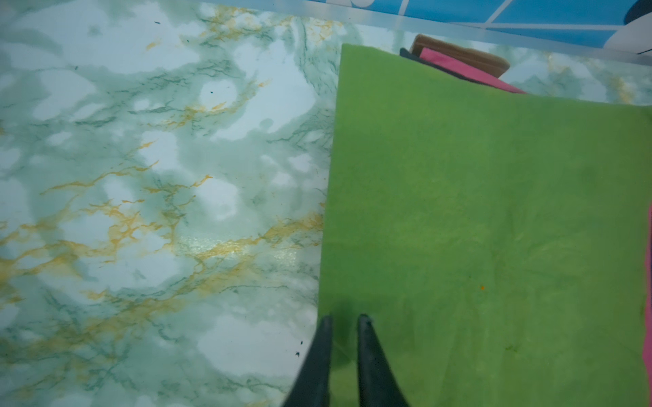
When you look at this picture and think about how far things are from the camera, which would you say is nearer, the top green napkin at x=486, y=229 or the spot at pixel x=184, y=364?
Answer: Between the top green napkin at x=486, y=229 and the spot at pixel x=184, y=364, the one that comes first in depth is the top green napkin at x=486, y=229.
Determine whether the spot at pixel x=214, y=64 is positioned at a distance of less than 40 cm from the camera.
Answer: Yep
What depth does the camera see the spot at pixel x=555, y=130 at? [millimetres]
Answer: Along the camera's viewing axis, the spot at pixel x=555, y=130 is 131 mm out.
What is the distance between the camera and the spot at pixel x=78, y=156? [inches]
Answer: The distance between the lens and the spot at pixel x=78, y=156 is 6.5 in.
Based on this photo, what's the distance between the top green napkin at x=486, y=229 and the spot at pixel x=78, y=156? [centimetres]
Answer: Between the top green napkin at x=486, y=229 and the spot at pixel x=78, y=156, the distance is 27.4 cm.
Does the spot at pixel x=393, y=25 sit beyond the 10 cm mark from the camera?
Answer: Yep
